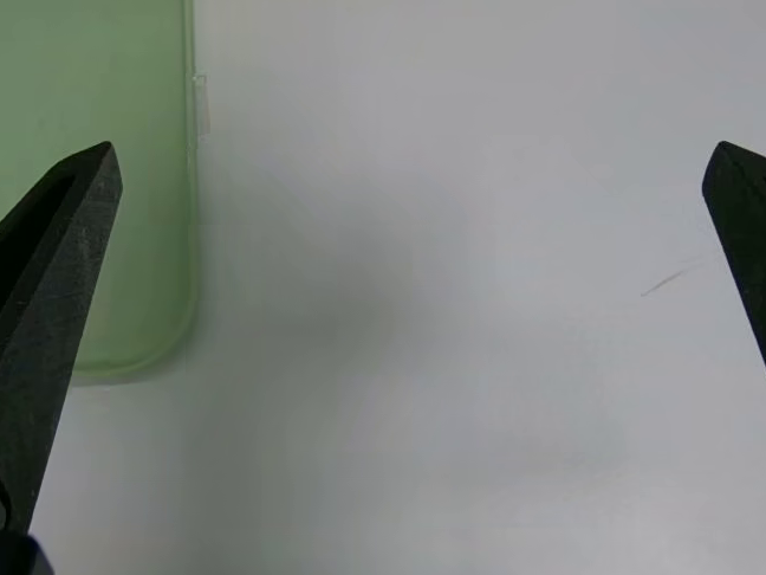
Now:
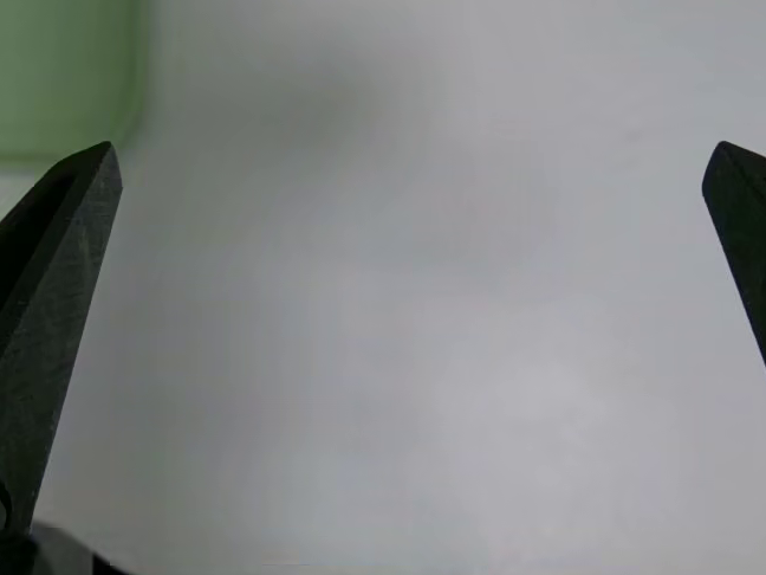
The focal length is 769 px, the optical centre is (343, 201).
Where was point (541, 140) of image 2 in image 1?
[578, 303]
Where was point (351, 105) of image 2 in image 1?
[390, 291]
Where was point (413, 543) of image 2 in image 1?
out of view
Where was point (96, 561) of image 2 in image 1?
out of view
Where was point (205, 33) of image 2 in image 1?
[249, 241]
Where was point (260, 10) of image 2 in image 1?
[298, 214]
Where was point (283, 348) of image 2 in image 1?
[348, 543]
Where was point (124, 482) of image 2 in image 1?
out of view
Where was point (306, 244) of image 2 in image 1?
[362, 431]
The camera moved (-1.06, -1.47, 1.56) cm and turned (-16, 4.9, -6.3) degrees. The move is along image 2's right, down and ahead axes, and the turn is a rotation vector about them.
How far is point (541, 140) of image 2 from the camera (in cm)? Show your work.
Match in image 1: (578, 303)
Lens distortion: small
Corrected for the turn = (578, 303) rotated by (16, -4.9, 6.3) degrees = (507, 108)
Shift in x = 507 - 541 = -34 px
Pixels from centre = 507 - 343 = 164 px
Depth = (focal length * move right - pixels from centre * move ahead) / shift = (769 * (-1.06) - 164 * 1.56) / (-34) = (-815.14 - 255.84) / (-34) = -1070.98 / (-34) = 31.5 cm
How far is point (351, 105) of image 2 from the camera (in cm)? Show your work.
Match in image 1: (390, 291)
Lens distortion: small
Corrected for the turn = (390, 291) rotated by (16, -4.9, 6.3) degrees = (326, 76)
Shift in y = 76 - 105 = -29 px
Pixels from centre = 76 - 201 = -125 px
Depth = (focal length * move down - pixels from centre * move ahead) / shift = (769 * (-1.47) - (-125) * 1.56) / (-29) = (-1130.43 - (-195)) / (-29) = -935.43 / (-29) = 32.3 cm
